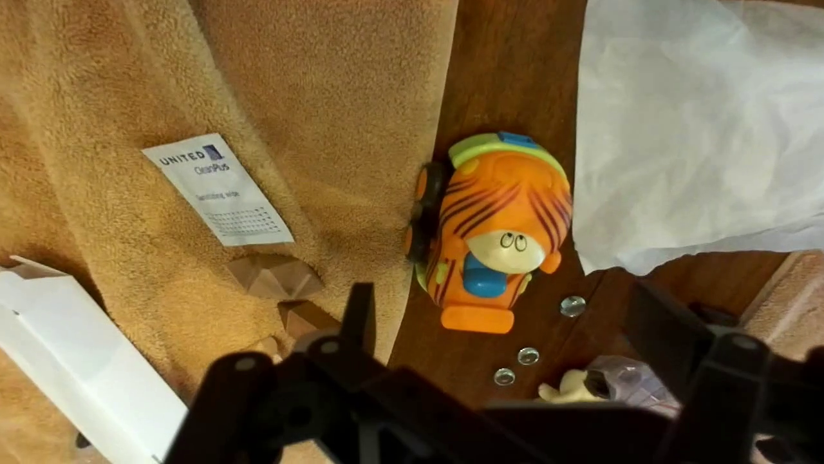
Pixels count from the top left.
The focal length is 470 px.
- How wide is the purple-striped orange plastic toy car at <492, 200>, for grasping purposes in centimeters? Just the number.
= 10
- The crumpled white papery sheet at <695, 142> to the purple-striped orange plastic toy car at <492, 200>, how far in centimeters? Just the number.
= 14
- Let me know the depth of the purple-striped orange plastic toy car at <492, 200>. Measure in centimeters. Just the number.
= 26
